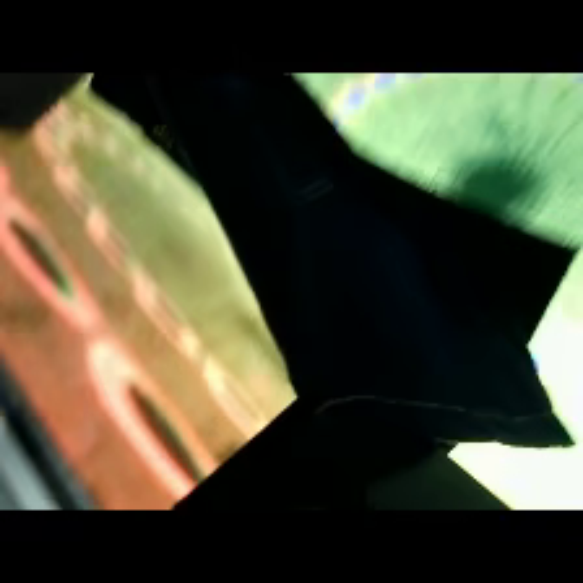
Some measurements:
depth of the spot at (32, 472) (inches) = 20
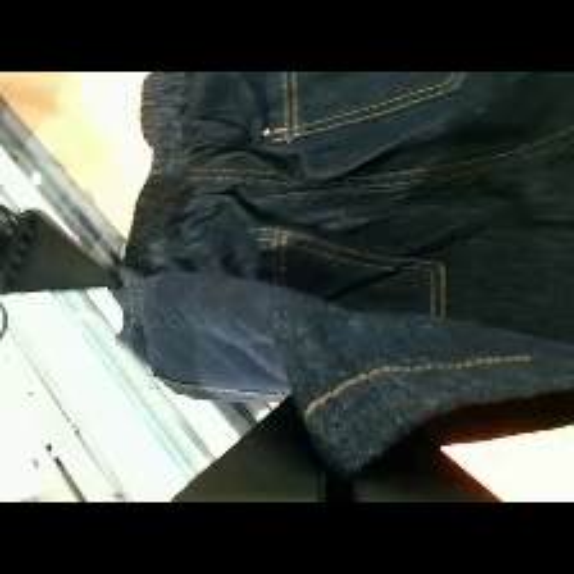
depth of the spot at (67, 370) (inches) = 17
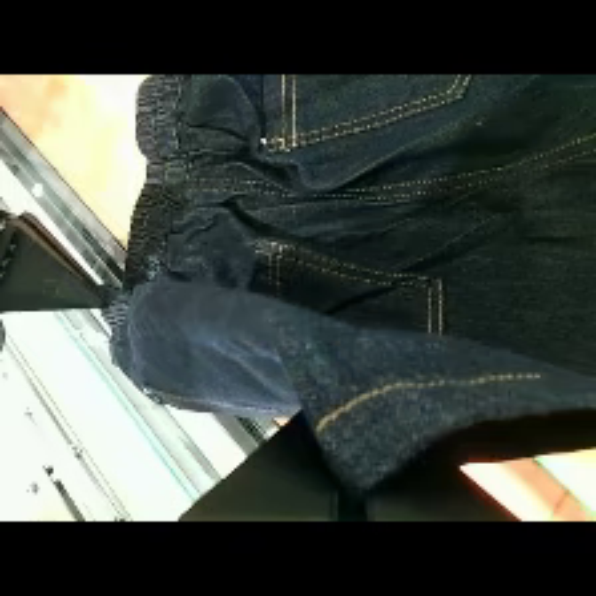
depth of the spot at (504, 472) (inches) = 12
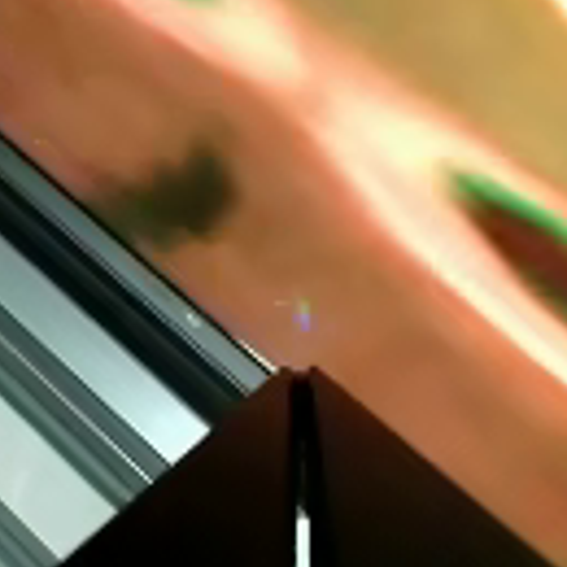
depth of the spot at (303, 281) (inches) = 12
